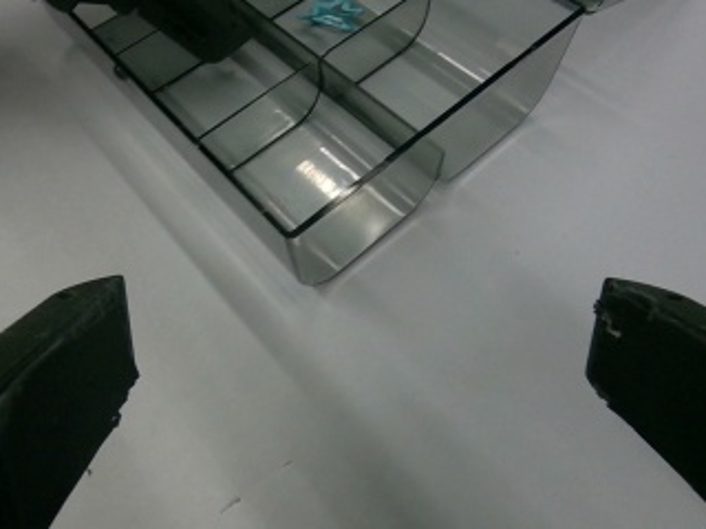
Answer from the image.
Tell me by how much the surface at [424, 69] is farther from the camera than the surface at [34, 256]. Measure in m. Roughly is fine. 0.03 metres
Between the surface at [193, 395] and the surface at [78, 358], which is at greater depth? the surface at [193, 395]
Can you tell how far the surface at [550, 351] is from the camera, in m? Roughly is fine. 0.16 metres
What is the distance between the camera and the surface at [451, 142], in m? Roughly is fine. 0.16 metres
